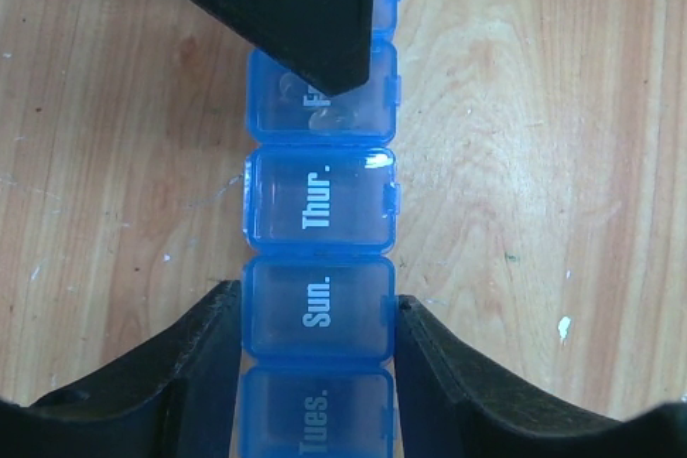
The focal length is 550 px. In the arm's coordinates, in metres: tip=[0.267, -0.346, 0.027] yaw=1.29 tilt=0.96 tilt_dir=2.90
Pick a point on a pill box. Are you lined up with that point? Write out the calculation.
Pill box: at (318, 208)
Where the gripper would land if it went straight down: (319, 301)
Error right in the picture ≈ -0.001 m
Error up in the picture ≈ 0.024 m
Picture right, in the arm's axes = (cos(yaw), sin(yaw)) = (cos(1.29), sin(1.29)) = (0.277, 0.961)
Picture up, in the arm's axes = (-sin(yaw), cos(yaw)) = (-0.961, 0.277)
Move = error right × picture right + error up × picture up = -0.001 × (0.277, 0.961) + 0.024 × (-0.961, 0.277) = (-0.023, 0.006) m
Target = tip + move = (0.267, -0.346) + (-0.023, 0.006) = (0.244, -0.340) m
Length of the move = √((-0.023)² + 0.006²) = 0.024 m
Lined up (within 0.02 m)? 0.024 ≥ 0.02, so no
